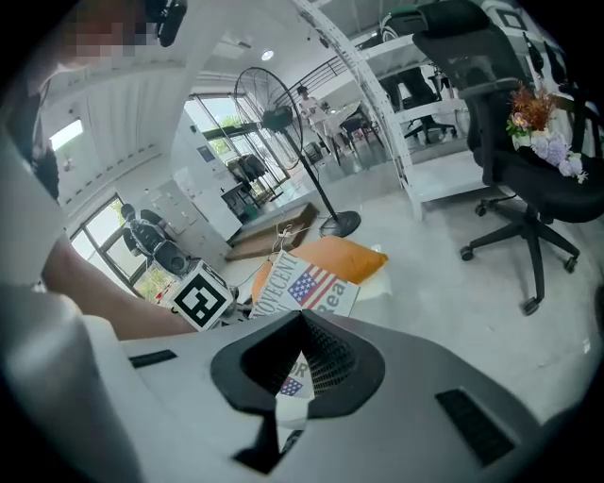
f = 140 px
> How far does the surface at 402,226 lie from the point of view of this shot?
It's 0.89 m away.
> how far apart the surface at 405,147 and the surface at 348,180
The distance is about 0.89 m.
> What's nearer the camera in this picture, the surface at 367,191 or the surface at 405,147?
Should be the surface at 405,147.
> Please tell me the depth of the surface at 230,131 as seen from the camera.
About 3.89 m.
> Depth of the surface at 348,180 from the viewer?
1.46 m, roughly.
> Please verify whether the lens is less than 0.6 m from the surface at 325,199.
No
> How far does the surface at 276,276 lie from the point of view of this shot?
0.23 m from the camera.
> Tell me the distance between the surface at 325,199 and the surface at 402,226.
It comes to 0.67 m.
